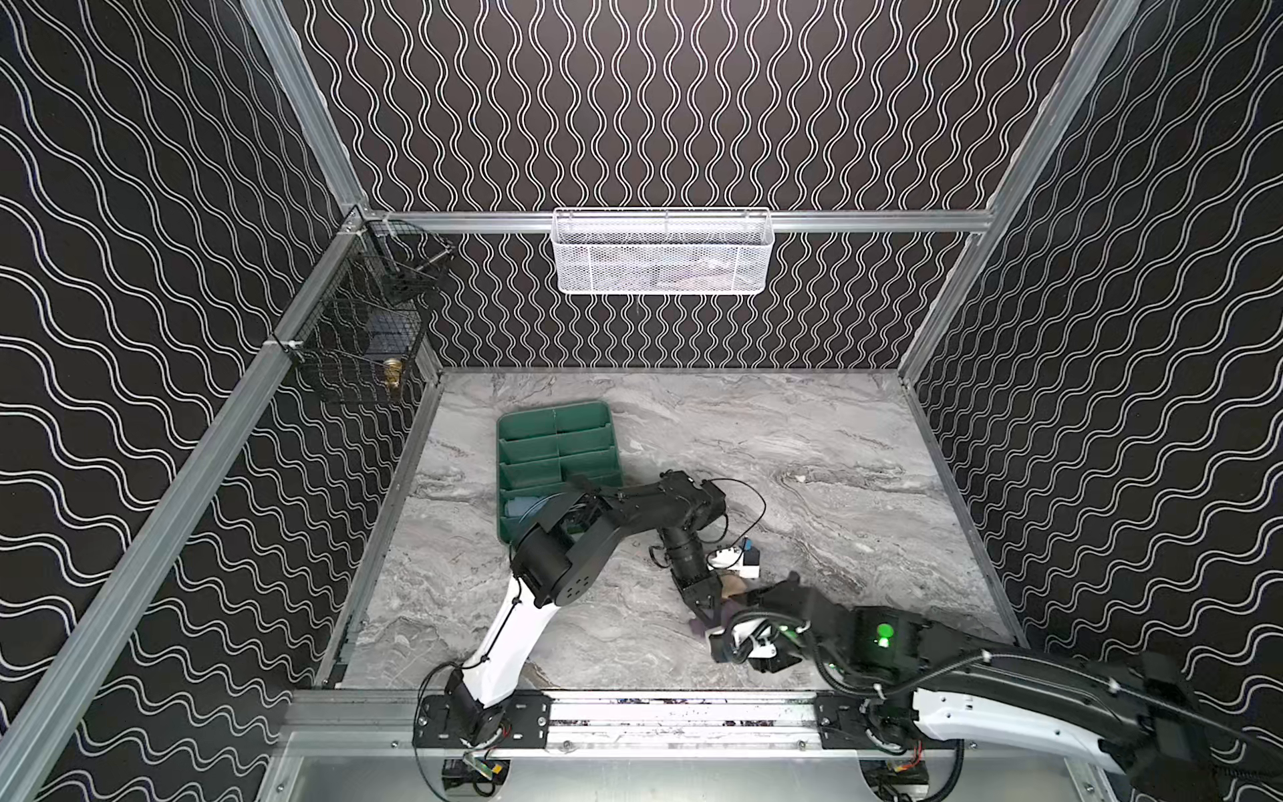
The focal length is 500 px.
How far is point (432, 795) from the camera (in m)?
0.702
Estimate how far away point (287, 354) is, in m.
0.712
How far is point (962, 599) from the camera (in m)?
0.882
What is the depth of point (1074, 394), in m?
0.765
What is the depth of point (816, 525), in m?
0.972
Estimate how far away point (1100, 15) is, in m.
0.711
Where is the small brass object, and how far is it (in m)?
(391, 367), 0.831 m
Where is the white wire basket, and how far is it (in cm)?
(592, 257), 87.4 cm
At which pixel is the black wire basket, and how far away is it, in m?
(363, 328), 0.939 m
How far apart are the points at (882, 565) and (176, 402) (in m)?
1.074
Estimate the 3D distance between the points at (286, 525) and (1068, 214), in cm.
131.5
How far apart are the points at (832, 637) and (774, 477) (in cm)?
48.9
